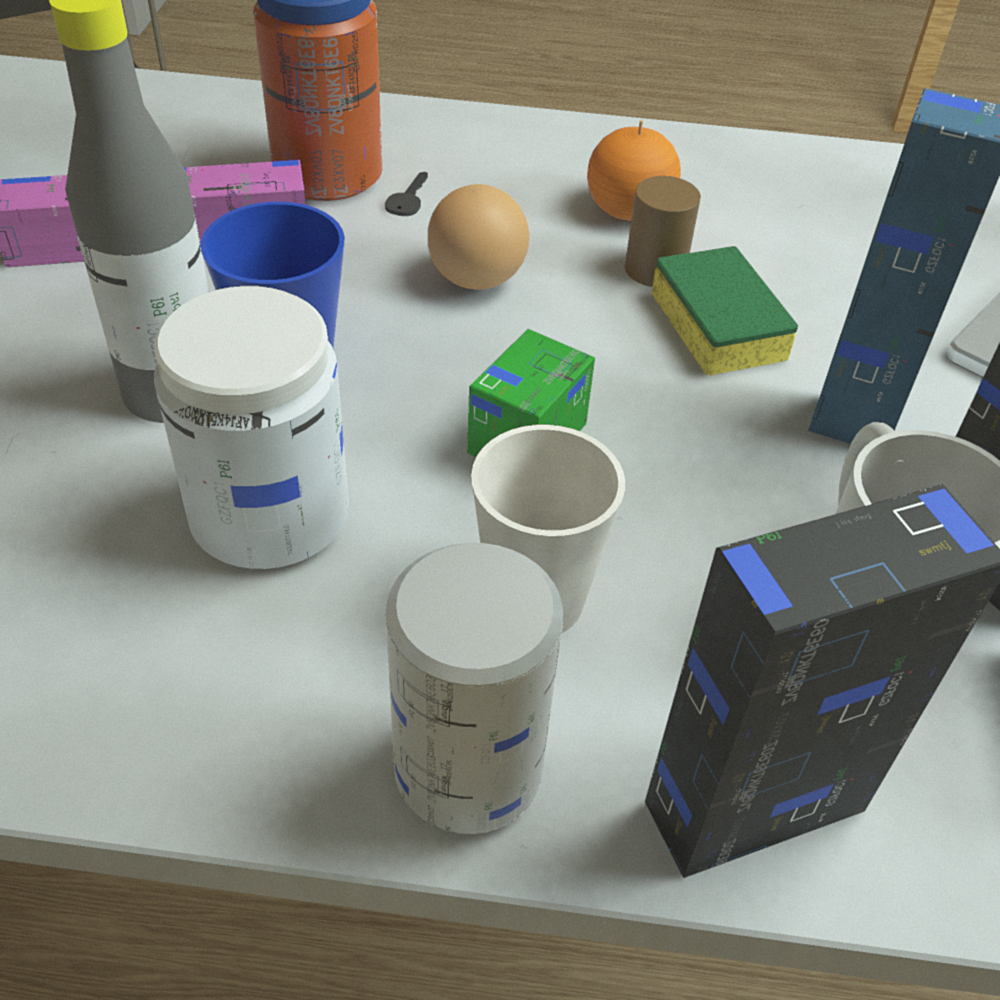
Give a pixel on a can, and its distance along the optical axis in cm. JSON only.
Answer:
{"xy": [471, 683], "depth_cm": 39.5}

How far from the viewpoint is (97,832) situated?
476 millimetres

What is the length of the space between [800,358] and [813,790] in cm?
33.6

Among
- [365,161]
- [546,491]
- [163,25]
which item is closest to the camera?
[546,491]

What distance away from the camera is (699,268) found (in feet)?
2.372

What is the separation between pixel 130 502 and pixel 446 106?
18.56 inches

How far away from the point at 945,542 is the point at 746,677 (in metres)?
0.081

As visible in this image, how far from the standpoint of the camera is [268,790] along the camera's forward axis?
0.493 metres

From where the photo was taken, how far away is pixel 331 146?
774 millimetres

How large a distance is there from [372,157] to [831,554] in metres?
0.546

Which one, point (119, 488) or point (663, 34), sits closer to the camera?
point (119, 488)

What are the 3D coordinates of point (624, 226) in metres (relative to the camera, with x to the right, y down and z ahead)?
(0.089, -0.196, 0.804)

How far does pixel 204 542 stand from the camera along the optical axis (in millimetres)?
570

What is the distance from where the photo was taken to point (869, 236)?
2.653ft

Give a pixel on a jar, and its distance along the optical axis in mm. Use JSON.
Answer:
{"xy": [254, 425], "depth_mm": 499}

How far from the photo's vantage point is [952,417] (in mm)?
679

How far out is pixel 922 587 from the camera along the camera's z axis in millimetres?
360

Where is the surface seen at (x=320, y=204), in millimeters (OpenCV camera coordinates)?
(-129, -213, 807)

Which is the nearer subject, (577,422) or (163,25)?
(577,422)
